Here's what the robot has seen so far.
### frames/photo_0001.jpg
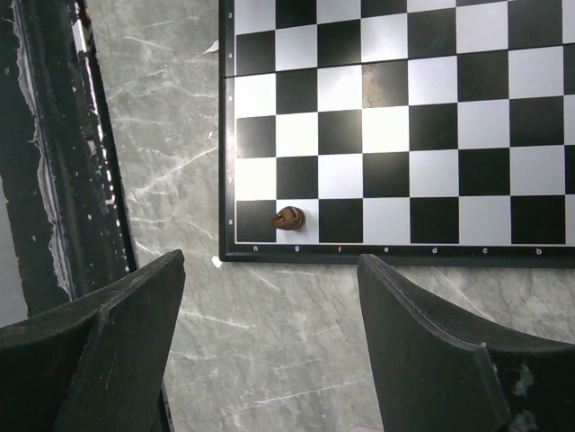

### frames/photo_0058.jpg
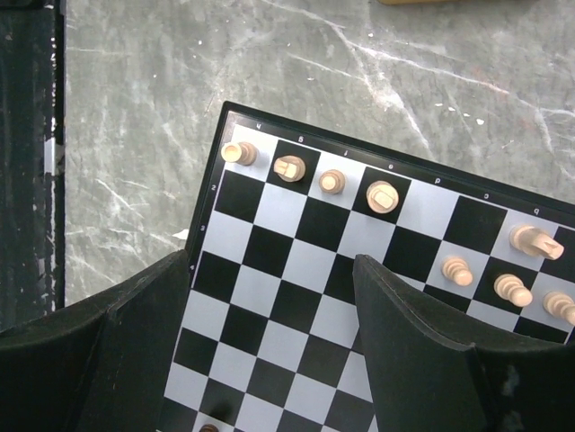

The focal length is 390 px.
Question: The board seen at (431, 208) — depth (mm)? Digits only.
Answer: 259

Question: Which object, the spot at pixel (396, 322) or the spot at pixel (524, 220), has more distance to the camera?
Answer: spot at pixel (524, 220)

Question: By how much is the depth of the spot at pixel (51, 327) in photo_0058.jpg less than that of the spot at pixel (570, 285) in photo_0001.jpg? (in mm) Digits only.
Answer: 182

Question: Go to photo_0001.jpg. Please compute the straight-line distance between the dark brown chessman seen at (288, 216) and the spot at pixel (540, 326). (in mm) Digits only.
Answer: 186

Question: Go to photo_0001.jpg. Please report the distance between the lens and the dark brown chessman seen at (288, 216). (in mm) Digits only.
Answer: 253

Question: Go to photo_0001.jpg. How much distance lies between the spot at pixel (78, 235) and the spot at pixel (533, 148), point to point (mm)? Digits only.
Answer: 365

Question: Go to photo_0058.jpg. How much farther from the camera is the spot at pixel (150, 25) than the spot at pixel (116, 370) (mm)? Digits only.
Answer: 211

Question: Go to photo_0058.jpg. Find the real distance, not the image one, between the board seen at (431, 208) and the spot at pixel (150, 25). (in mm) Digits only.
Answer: 249

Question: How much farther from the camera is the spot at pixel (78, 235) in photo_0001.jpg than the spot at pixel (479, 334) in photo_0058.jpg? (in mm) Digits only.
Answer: 275

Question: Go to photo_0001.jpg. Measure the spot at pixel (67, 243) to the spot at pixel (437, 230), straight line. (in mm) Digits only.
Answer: 313

